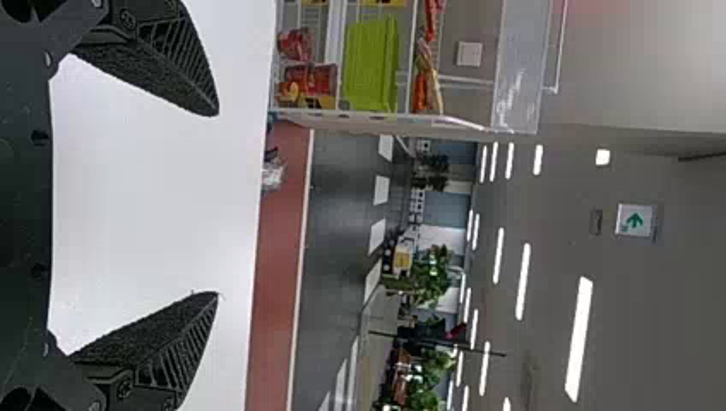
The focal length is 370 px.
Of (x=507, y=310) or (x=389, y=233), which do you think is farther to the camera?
(x=389, y=233)

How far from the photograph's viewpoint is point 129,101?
31.1 centimetres

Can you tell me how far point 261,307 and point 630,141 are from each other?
258.9 centimetres

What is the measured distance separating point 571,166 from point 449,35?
3.38 m

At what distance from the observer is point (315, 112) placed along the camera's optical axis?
143.7 cm

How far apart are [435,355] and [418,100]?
11.87m

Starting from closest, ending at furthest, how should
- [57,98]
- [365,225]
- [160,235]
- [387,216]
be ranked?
[57,98]
[160,235]
[365,225]
[387,216]

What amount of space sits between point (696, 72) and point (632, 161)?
1545mm

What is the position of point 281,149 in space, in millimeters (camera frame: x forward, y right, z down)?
(2685, -590, -391)

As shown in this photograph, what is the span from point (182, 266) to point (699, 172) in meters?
3.07

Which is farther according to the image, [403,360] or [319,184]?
[403,360]

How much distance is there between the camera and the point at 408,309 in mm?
10430

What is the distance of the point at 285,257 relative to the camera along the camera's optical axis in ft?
9.75

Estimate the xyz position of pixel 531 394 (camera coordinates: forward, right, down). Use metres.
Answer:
(5.243, 2.402, 2.725)

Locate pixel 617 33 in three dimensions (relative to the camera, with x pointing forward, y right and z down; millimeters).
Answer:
(1870, 1295, -870)

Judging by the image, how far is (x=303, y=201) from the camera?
322.0 cm

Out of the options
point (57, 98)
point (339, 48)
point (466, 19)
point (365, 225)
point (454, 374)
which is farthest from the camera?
point (454, 374)

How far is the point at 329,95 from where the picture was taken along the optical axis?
5.113 ft

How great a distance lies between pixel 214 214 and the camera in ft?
1.47

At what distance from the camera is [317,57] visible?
1590 mm

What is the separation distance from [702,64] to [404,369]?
36.393ft

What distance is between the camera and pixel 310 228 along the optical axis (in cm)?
351.5

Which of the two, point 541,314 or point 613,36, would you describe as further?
point 541,314
